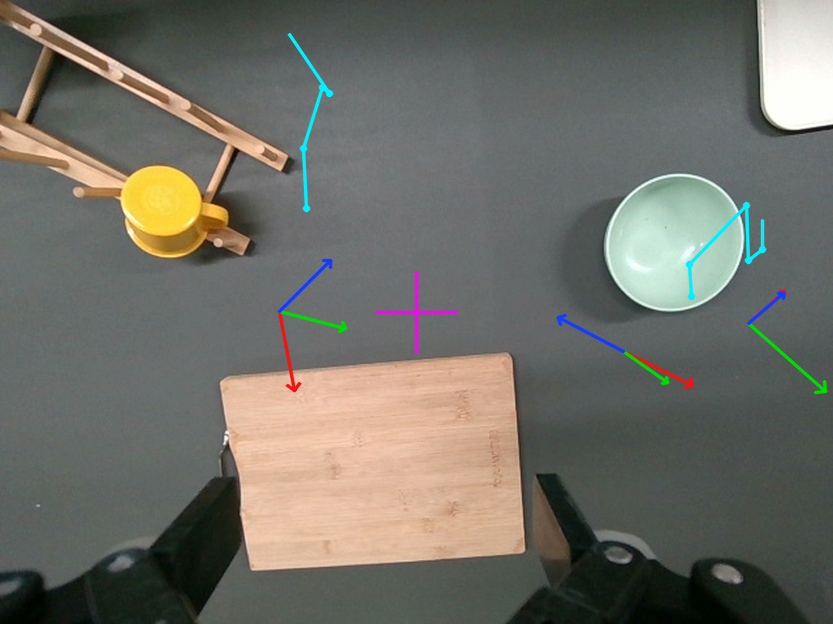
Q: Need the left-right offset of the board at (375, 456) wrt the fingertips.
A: 42 millimeters left
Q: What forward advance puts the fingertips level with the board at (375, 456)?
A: 400 millimeters
